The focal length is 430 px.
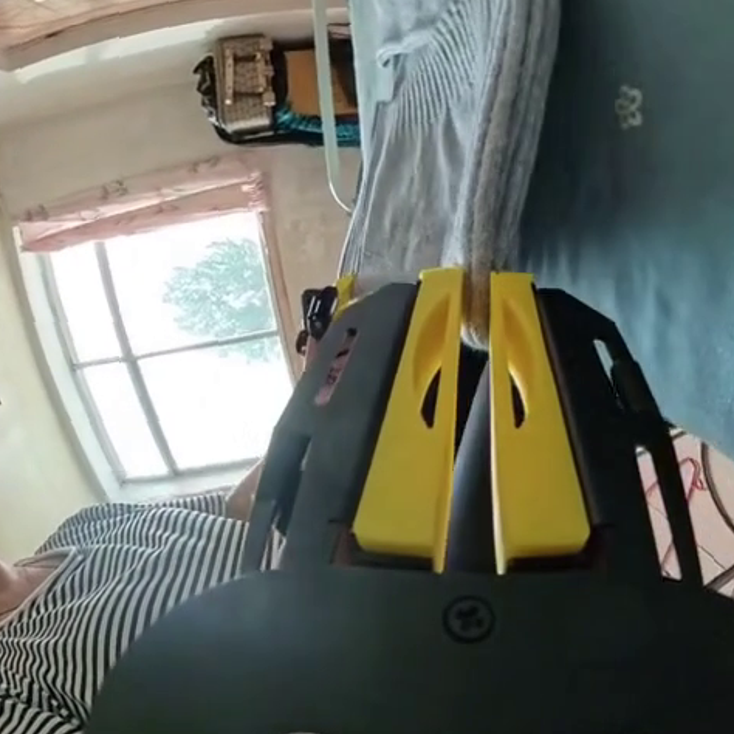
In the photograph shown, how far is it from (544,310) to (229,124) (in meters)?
2.424

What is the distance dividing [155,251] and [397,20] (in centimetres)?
318.0

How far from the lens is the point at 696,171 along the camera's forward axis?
131 mm

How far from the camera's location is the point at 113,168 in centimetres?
267.1

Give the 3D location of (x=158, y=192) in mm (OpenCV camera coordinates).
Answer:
(-1511, -1126, 2759)

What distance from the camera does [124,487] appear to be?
4.056 meters

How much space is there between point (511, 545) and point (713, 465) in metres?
0.967

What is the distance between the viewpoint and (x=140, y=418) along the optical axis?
150.57 inches

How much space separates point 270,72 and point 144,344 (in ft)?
8.044

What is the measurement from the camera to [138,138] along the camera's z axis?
2.596 m

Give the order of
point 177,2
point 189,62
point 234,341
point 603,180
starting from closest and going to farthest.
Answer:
1. point 603,180
2. point 177,2
3. point 189,62
4. point 234,341

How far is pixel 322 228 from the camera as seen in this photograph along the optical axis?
3042 millimetres

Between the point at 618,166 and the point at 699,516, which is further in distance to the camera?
the point at 699,516

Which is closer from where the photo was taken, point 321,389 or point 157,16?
point 321,389

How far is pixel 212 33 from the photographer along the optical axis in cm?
175.8

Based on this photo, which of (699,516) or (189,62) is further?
(189,62)

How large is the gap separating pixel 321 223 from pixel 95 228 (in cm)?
172.7

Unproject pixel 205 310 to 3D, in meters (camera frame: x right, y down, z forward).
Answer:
(-1.304, -0.408, 3.399)

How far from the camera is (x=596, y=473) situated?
65 millimetres

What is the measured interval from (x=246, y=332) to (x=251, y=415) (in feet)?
2.633

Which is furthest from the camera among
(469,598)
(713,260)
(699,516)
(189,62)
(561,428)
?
(189,62)

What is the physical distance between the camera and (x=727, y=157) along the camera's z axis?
11.3 centimetres

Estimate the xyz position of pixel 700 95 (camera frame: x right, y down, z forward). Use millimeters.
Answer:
(131, -107, 115)
